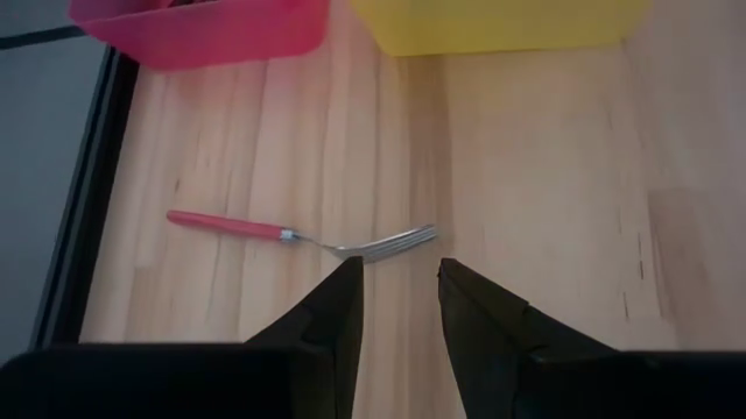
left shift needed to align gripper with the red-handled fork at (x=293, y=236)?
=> yes
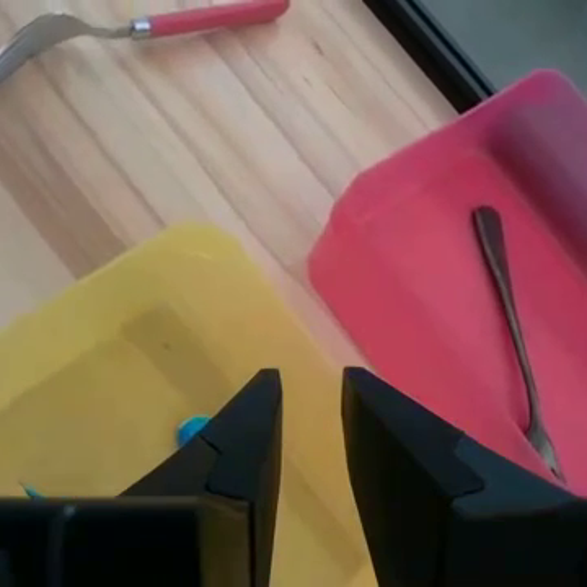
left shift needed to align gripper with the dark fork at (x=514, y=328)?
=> no
